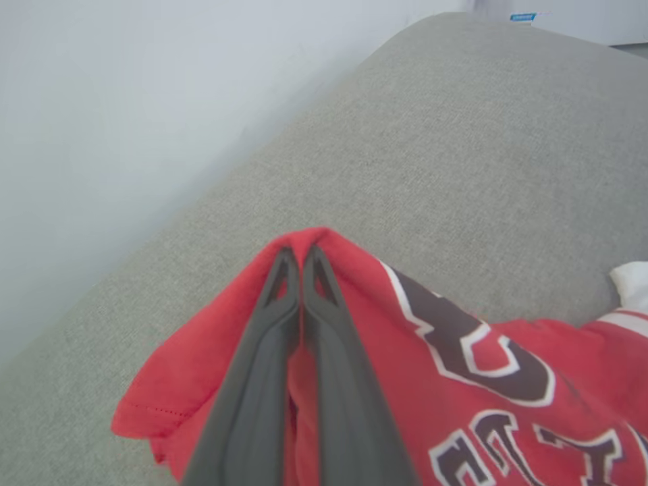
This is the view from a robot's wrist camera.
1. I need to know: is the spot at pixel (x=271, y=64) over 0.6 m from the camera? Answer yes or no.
no
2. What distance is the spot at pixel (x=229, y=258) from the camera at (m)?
Approximately 0.26 m.
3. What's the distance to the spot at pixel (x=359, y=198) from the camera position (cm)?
29 cm.
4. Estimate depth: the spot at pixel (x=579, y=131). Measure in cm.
Roughly 32 cm from the viewpoint.
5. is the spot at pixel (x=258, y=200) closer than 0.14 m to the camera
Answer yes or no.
no
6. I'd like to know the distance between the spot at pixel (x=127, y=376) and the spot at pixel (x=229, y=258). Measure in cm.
11 cm or so.
